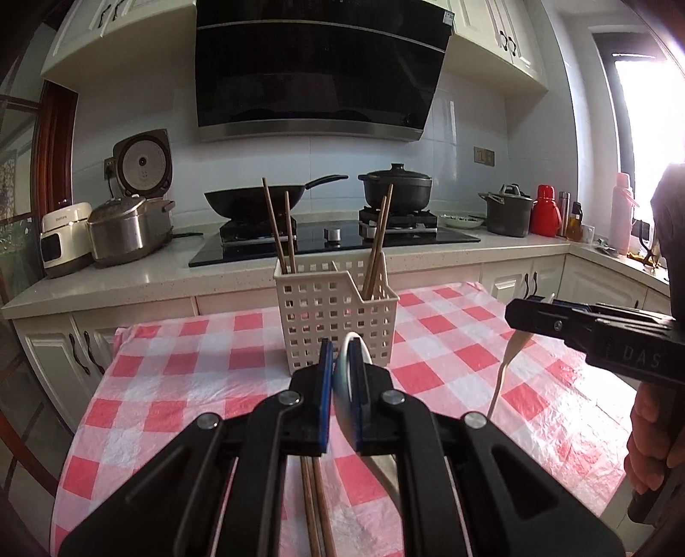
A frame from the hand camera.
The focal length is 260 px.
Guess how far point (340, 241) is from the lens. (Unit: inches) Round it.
27 in
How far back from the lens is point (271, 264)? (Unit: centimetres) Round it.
52 cm
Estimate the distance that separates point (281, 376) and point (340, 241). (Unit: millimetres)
416 mm
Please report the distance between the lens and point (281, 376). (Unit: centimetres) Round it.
34 cm
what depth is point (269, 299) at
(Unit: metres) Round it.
0.53 m
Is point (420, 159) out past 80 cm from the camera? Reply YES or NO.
YES
